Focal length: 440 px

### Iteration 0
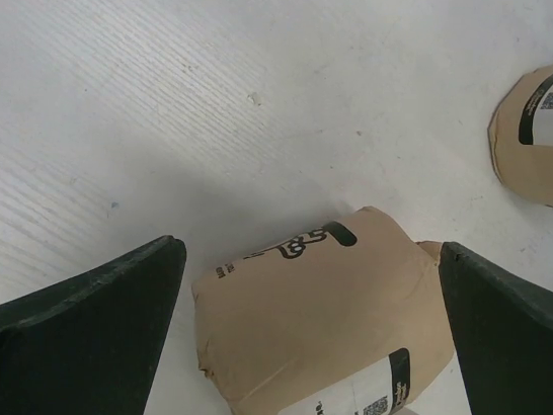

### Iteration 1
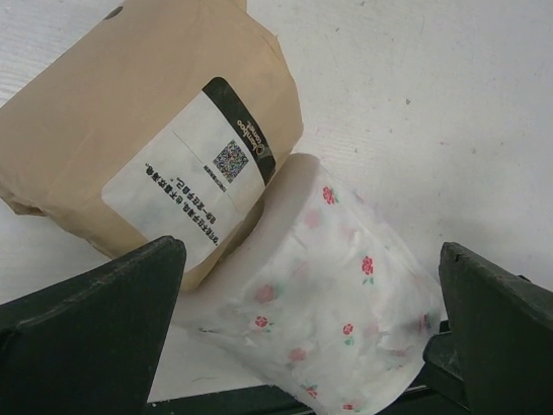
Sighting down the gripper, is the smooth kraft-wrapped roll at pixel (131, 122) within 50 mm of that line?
no
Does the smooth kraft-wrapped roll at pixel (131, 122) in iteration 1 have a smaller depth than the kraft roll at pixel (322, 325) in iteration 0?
yes
